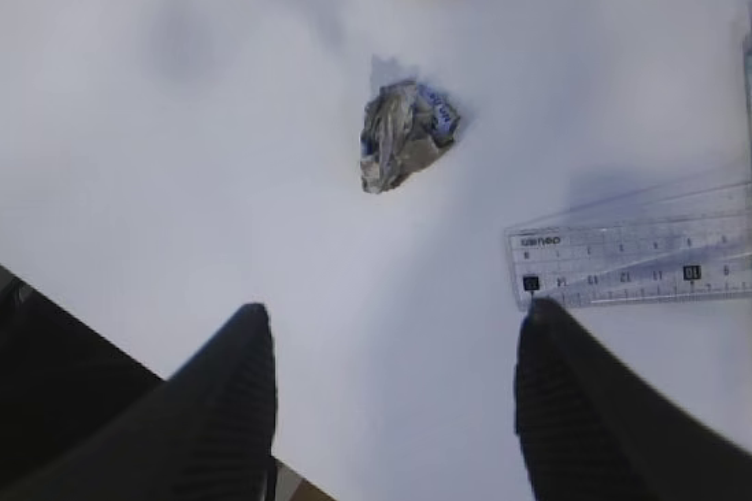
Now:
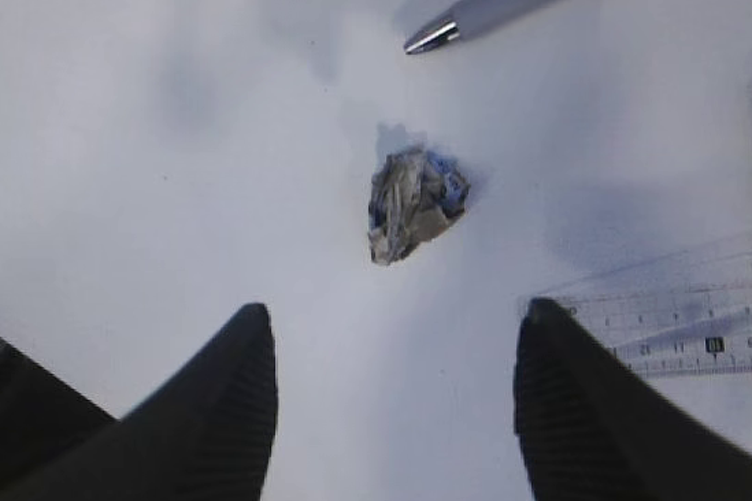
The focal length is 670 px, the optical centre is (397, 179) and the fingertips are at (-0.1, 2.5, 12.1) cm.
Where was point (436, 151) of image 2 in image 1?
[428, 84]
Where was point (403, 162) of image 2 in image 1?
[396, 92]
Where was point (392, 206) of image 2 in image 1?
[384, 135]
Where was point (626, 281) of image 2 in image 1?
[608, 211]
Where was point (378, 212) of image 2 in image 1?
[371, 141]
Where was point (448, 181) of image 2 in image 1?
[439, 112]
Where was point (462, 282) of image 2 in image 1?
[451, 212]
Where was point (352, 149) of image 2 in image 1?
[345, 79]
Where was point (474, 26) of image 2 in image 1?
out of view
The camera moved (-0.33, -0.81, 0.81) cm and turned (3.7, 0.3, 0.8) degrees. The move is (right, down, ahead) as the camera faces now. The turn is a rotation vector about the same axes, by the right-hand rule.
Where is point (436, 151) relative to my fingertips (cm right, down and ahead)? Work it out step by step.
Match in image 1: (428, 84)
Lens distortion: small
Corrected for the turn = (428, 84) rotated by (-3.7, -0.3, -0.8) degrees = (423, 127)
Shift in y = 127 - 151 = -24 px
Pixels from centre = 127 - 179 = -52 px
Depth = (focal length * move down - pixels from centre * move ahead) / shift = (670 * (-0.81) - (-52) * 0.81) / (-24) = (-542.7 - (-42.12)) / (-24) = -500.58 / (-24) = 20.9 cm
Right of the camera = (x - centre x) * depth / focal length = (436 - 397) * 20.9 / 670 = 1.2 cm
Down from the camera = (y - centre y) * depth / focal length = (151 - 179) * 20.9 / 670 = -0.9 cm
From the fingertips = (right, down, depth) - fingertips = (1.2, -0.9, 20.9) - (-0.1, 2.5, 12.1) = (1.3, -3.4, 8.8) cm
Between the fingers? no
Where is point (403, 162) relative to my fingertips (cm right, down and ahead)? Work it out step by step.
Match in image 1: (396, 92)
Lens distortion: small
Corrected for the turn = (396, 92) rotated by (-3.7, -0.3, -0.8) degrees = (392, 136)
Shift in y = 136 - 162 = -26 px
Pixels from centre = 136 - 179 = -43 px
Depth = (focal length * move down - pixels from centre * move ahead) / shift = (670 * (-0.81) - (-43) * 0.81) / (-26) = (-542.7 - (-34.83)) / (-26) = -507.87 / (-26) = 19.5 cm
Right of the camera = (x - centre x) * depth / focal length = (403 - 397) * 19.5 / 670 = 0.2 cm
Down from the camera = (y - centre y) * depth / focal length = (162 - 179) * 19.5 / 670 = -0.5 cm
From the fingertips = (right, down, depth) - fingertips = (0.2, -0.5, 19.5) - (-0.1, 2.5, 12.1) = (0.3, -3.0, 7.4) cm
Between the fingers? no
